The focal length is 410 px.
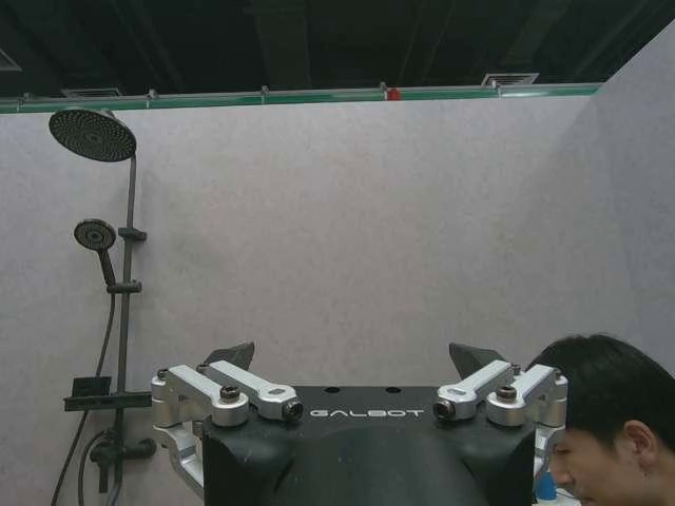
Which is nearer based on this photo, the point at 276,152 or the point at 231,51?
the point at 276,152

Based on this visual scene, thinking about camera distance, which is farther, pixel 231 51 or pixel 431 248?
pixel 231 51

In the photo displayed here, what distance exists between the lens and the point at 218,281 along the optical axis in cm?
147.4

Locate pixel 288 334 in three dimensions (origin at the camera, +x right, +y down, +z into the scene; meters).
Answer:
(-0.156, 0.272, 1.443)

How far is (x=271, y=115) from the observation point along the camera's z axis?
1.620m

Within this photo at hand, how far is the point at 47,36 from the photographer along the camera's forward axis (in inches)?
129.58

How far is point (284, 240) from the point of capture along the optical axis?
1513mm

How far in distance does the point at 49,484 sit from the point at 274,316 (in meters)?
0.886

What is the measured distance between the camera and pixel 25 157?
1548 mm

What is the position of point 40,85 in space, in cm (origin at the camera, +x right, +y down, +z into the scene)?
(-273.6, -159.9, 383.2)

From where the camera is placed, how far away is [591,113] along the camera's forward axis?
1.669 metres

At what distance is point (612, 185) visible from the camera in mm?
1595

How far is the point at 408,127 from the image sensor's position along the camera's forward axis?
5.347 feet

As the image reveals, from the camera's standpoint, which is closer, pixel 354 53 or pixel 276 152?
pixel 276 152

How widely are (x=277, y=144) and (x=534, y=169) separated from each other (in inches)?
39.47

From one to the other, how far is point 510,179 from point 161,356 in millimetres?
1440

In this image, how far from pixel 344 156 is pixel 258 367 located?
840 mm

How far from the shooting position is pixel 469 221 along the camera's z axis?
1554 millimetres

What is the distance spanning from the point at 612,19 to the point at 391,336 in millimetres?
4260

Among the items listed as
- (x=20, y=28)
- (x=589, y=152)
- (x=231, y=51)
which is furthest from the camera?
(x=231, y=51)

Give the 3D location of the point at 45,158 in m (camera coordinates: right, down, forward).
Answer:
(-1.087, -0.371, 1.550)

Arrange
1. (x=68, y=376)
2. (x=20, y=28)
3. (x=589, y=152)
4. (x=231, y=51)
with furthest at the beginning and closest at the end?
1. (x=231, y=51)
2. (x=20, y=28)
3. (x=589, y=152)
4. (x=68, y=376)

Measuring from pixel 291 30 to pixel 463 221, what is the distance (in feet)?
8.262
